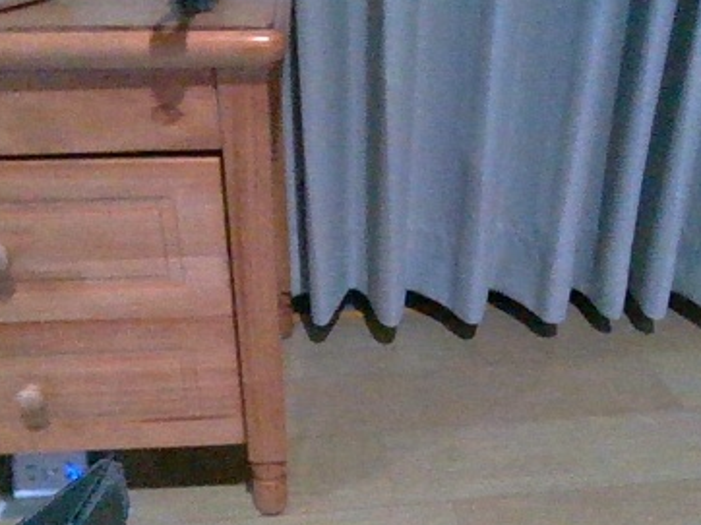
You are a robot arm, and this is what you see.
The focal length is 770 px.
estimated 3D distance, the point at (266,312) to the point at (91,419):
204 mm
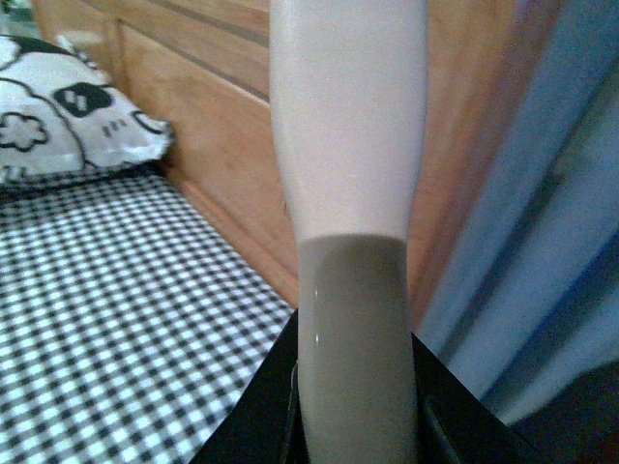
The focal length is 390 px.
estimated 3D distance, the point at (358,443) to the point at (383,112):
66 mm
